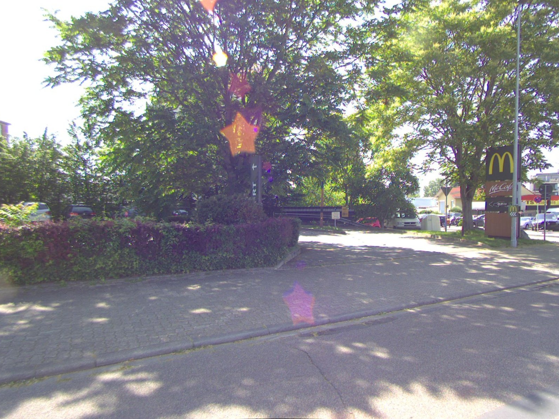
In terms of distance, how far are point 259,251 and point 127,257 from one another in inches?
116

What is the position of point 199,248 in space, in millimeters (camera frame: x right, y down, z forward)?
(-1760, 822, 7593)

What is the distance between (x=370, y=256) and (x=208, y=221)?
5054 mm

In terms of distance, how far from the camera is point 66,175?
2610 centimetres

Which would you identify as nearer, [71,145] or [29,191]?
[71,145]

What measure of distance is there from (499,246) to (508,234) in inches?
67.0

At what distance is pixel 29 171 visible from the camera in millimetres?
27098

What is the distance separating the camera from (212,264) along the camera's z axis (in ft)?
25.4

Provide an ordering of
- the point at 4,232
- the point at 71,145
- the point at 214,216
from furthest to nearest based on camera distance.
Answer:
the point at 71,145
the point at 214,216
the point at 4,232

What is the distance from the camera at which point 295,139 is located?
11081 mm

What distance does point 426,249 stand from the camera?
12197 millimetres

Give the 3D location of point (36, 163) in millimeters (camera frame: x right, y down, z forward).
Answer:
(-18271, -3307, 26103)

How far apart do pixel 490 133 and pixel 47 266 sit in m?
17.3

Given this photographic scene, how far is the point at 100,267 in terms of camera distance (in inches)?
258

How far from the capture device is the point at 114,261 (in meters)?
6.66

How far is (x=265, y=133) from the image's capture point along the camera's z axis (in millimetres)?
11378

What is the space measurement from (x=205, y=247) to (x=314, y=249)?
518 centimetres

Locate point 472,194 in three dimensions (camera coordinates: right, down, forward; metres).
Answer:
(12.55, -0.95, 22.18)

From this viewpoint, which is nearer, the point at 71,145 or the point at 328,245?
the point at 328,245

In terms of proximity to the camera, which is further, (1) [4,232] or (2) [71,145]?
(2) [71,145]

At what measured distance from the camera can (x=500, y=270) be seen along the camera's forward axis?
9078 millimetres

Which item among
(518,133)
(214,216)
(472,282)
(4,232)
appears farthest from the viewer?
(518,133)

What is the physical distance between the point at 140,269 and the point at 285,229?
4045 millimetres
